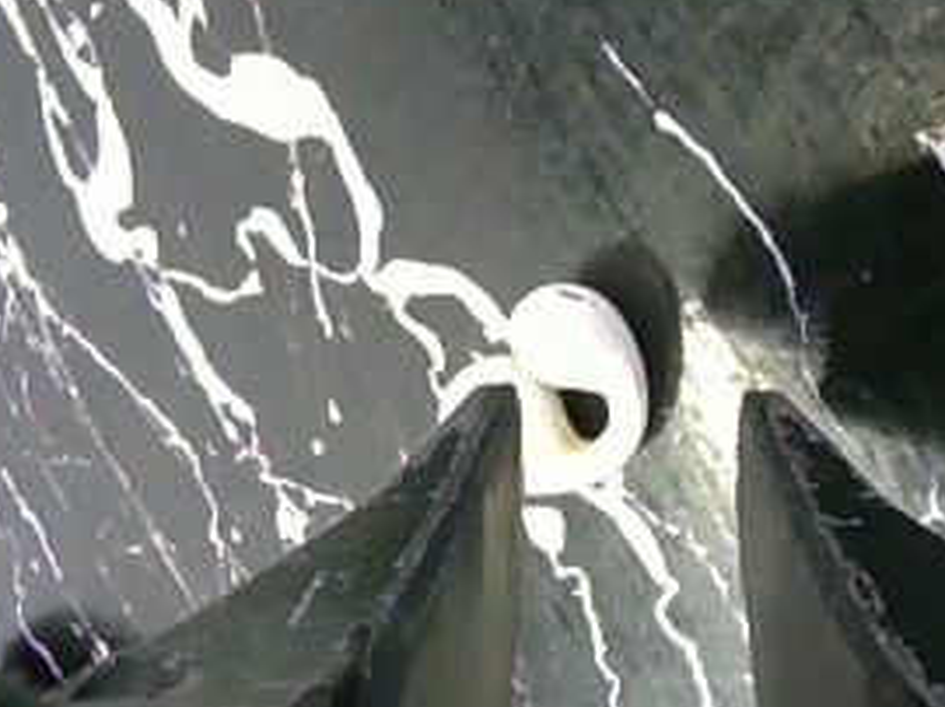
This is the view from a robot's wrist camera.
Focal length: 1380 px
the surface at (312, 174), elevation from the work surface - 0 in
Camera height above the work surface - 5 in
